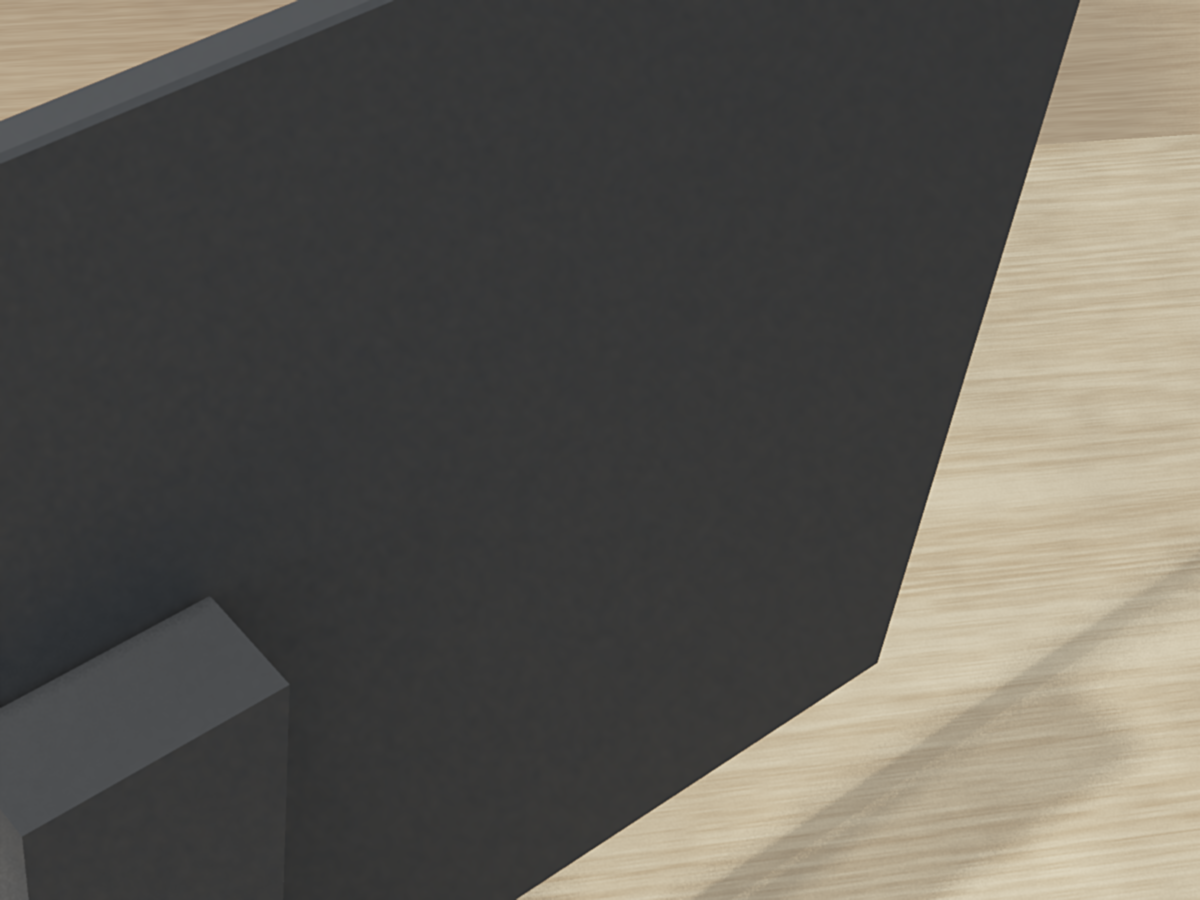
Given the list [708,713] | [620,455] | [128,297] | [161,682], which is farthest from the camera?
[708,713]

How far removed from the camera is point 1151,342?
3.126 ft

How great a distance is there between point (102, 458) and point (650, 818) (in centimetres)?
39.0

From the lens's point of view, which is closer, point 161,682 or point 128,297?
point 128,297

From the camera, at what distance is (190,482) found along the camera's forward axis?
44.4cm

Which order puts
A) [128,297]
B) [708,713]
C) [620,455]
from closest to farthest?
[128,297]
[620,455]
[708,713]

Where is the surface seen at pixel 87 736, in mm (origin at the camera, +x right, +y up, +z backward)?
(-89, -50, -444)

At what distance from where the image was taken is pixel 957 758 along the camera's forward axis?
81.2 cm

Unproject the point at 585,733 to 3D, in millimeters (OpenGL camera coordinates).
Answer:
(-4, -69, -620)

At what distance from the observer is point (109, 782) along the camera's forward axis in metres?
0.438

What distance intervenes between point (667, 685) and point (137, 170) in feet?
0.932

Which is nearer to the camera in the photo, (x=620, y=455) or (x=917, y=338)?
(x=620, y=455)

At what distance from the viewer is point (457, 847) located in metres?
0.612

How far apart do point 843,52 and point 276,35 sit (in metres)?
0.148

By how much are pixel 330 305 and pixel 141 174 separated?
61mm

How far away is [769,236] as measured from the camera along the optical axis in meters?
0.525

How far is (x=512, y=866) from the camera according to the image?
64.1cm

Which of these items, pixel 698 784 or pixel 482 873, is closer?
pixel 482 873

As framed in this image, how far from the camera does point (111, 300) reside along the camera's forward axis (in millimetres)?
399

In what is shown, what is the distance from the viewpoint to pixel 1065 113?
2016 mm

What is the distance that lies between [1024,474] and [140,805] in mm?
510

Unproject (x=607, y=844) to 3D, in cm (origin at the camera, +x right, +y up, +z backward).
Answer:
(0.2, -12.0, -77.5)

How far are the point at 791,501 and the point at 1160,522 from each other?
12.39 inches
